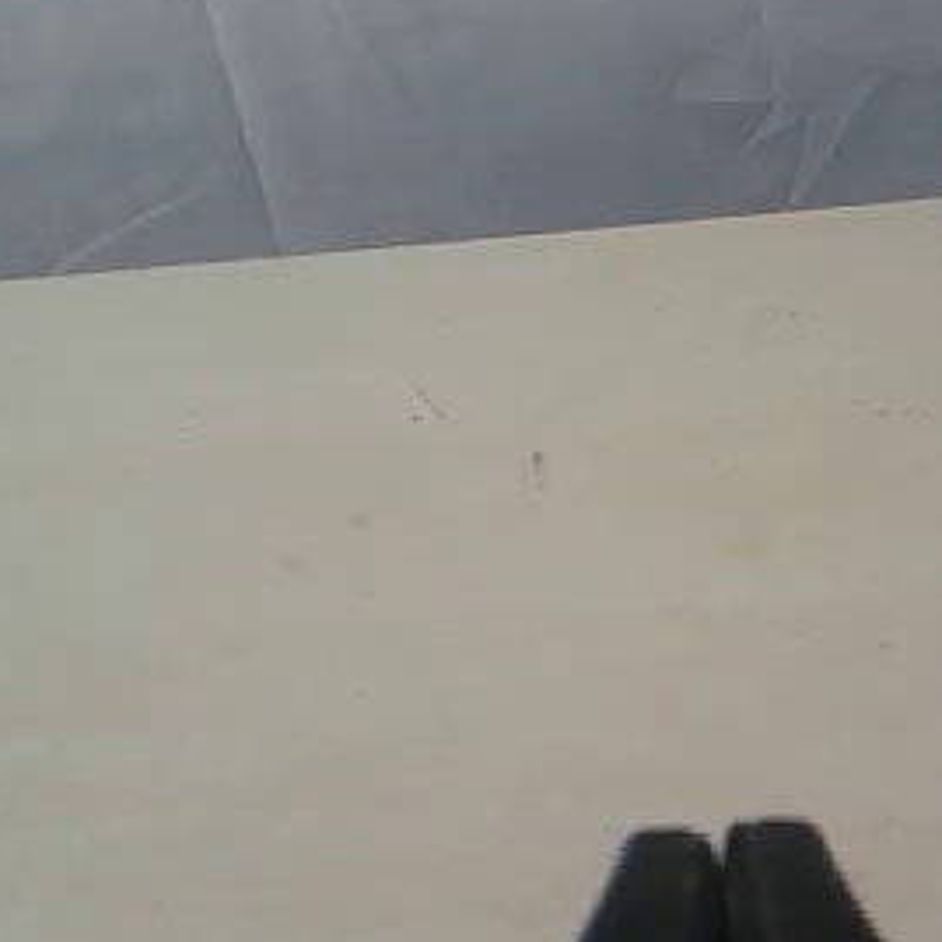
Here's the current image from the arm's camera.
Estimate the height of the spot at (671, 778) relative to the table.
0 millimeters
